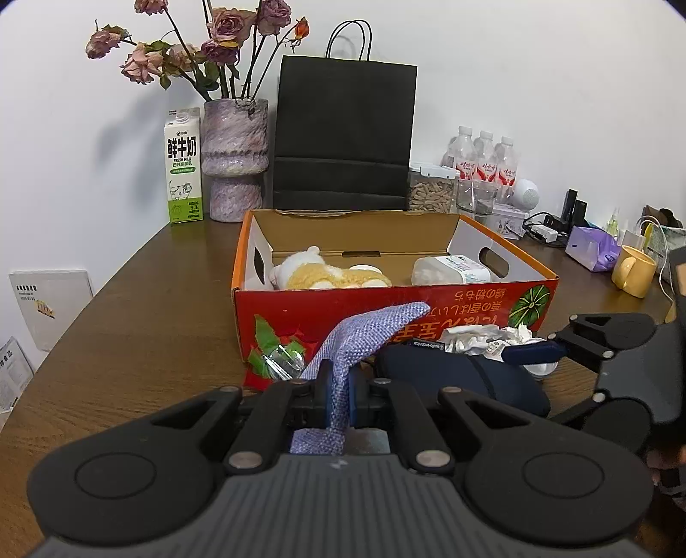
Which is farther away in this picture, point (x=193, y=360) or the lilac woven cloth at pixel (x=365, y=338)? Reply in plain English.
Comparing point (x=193, y=360) with the lilac woven cloth at pixel (x=365, y=338), the object at greater depth is point (x=193, y=360).
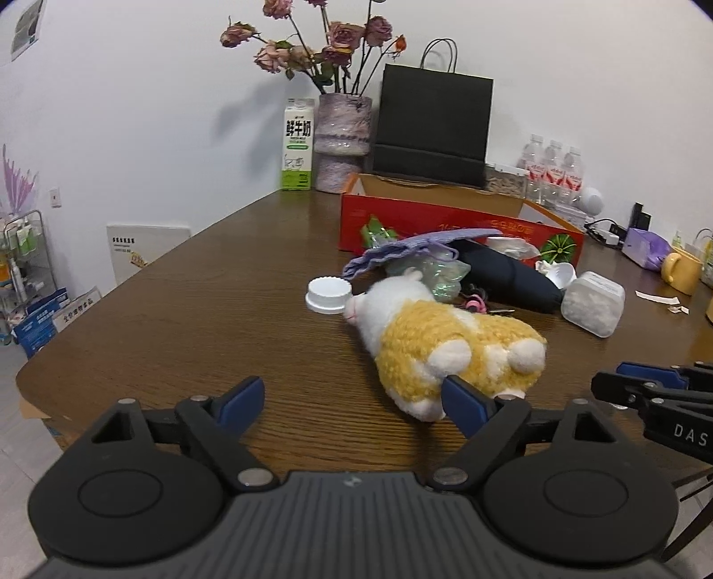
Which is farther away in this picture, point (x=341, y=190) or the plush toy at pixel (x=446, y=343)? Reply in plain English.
Comparing point (x=341, y=190) with the plush toy at pixel (x=446, y=343), the object at greater depth is point (x=341, y=190).
